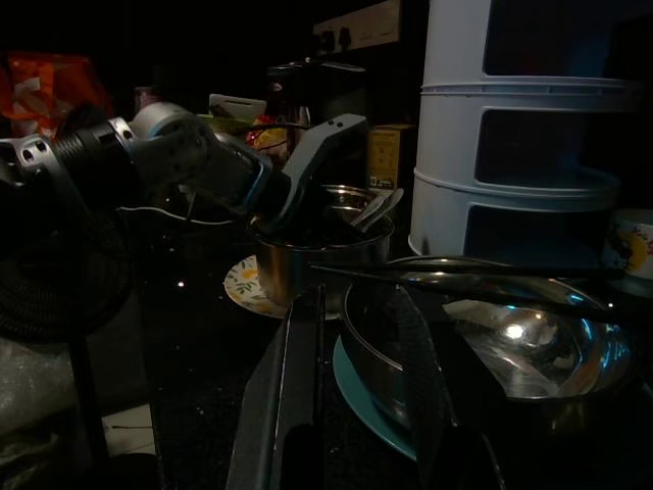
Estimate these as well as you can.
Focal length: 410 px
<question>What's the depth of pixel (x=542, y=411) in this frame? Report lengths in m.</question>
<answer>0.189</answer>
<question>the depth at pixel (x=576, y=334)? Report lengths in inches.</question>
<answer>10.1</answer>
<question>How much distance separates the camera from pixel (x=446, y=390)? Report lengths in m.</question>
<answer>0.070</answer>
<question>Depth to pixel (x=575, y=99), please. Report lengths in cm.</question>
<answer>39.3</answer>
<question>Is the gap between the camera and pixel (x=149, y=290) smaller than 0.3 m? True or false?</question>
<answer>False</answer>
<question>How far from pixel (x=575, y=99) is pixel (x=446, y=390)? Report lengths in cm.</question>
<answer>42.0</answer>
